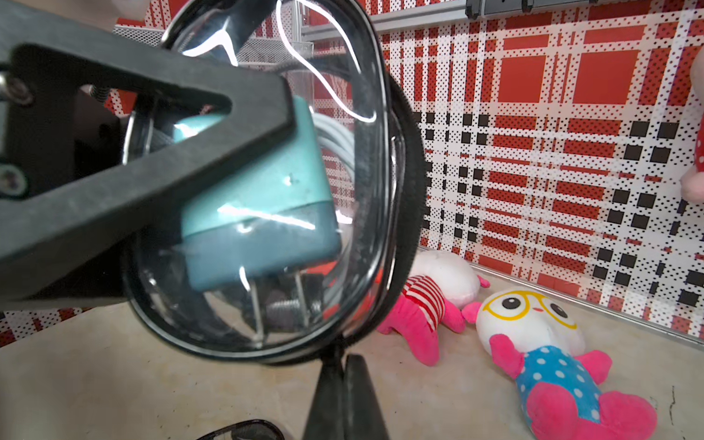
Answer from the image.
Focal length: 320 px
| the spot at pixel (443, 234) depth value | 753 millimetres |
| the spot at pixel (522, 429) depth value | 365 millimetres |
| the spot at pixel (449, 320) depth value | 476 millimetres |
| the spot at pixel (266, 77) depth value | 79 millimetres |
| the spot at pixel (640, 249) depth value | 532 millimetres |
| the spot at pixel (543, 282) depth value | 639 millimetres |
